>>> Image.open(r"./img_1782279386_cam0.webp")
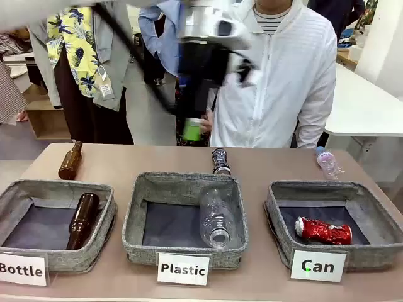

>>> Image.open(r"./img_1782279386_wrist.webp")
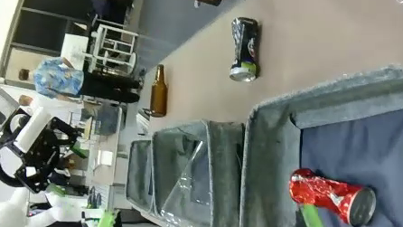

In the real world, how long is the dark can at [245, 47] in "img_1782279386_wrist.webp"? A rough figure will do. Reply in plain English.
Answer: I make the dark can at [245, 47] in "img_1782279386_wrist.webp" about 132 mm.
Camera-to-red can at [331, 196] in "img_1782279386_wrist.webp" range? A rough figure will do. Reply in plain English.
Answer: 385 mm from the camera.
